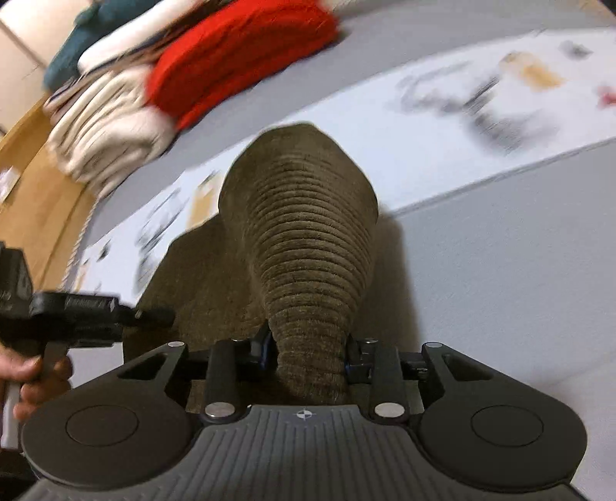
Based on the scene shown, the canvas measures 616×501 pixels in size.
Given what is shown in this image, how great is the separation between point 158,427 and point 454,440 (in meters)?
0.061

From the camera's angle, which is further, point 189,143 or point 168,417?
point 189,143

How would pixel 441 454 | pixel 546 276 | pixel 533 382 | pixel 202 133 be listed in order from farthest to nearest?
pixel 202 133 → pixel 546 276 → pixel 533 382 → pixel 441 454

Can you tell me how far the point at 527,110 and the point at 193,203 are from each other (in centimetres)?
59.9

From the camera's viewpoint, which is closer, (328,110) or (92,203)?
(328,110)

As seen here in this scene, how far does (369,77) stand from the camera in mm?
477

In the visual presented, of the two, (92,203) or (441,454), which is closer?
(441,454)

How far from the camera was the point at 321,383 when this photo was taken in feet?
0.311

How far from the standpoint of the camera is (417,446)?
0.149 feet

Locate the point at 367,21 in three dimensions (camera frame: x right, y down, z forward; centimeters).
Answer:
(20.2, -76.2, 67.7)

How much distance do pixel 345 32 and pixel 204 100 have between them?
1.601 ft

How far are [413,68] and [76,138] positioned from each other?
3.781 feet

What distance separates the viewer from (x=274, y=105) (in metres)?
0.598

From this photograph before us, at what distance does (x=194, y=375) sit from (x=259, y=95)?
77.3 centimetres

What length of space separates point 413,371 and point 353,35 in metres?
0.894

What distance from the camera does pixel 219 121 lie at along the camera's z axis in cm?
72.1

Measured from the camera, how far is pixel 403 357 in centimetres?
8.9

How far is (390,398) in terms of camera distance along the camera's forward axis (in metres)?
0.062

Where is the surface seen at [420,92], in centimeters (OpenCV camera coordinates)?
(18.7, -26.8, 38.3)

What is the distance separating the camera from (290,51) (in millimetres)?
631

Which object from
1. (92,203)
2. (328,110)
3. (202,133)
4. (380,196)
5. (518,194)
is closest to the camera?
(518,194)

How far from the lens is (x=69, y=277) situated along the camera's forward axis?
840 mm

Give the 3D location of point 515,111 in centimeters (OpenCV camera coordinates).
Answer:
(28.7, -20.1, 27.6)
